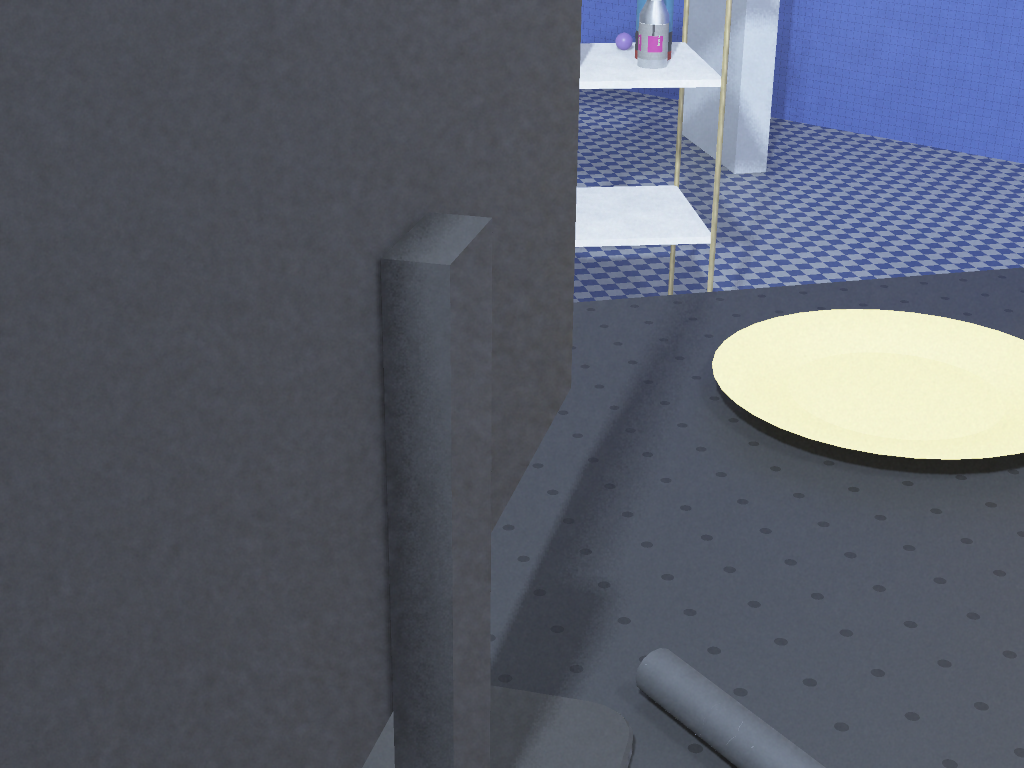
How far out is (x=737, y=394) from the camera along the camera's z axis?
3.464 ft

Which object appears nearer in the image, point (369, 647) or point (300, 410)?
point (300, 410)

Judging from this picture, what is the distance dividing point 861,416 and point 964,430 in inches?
2.75

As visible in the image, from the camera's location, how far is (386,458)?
551 millimetres

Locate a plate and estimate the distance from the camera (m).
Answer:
(881,382), 1.109 m

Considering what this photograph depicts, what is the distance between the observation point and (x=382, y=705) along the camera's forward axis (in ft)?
1.926

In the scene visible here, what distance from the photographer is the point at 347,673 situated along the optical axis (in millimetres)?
540

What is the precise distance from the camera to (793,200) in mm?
3823

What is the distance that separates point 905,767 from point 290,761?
342mm

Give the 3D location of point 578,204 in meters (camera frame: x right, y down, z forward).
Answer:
(0.124, -0.335, 2.804)

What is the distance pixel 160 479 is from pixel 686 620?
49.3cm

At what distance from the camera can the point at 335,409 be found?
1.629 ft

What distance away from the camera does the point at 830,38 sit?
4.407 metres

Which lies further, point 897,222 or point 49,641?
point 897,222

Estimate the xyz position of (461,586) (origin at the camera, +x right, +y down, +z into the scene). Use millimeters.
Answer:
(-19, 78, 580)

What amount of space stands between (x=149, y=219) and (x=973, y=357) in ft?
2.950

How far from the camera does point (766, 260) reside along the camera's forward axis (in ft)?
11.157

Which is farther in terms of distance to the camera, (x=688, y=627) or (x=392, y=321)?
(x=688, y=627)
